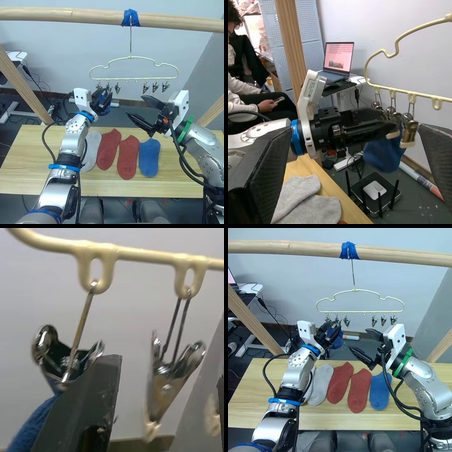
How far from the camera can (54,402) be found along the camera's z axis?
0.074 metres

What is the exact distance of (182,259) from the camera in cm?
15.7

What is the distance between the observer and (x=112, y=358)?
94 millimetres

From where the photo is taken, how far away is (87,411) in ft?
0.219

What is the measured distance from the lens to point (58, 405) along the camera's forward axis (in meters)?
0.071

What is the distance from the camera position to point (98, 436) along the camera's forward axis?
63 mm

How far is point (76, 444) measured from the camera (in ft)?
0.194

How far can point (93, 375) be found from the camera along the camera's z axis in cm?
8.1

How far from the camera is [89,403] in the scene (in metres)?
0.070
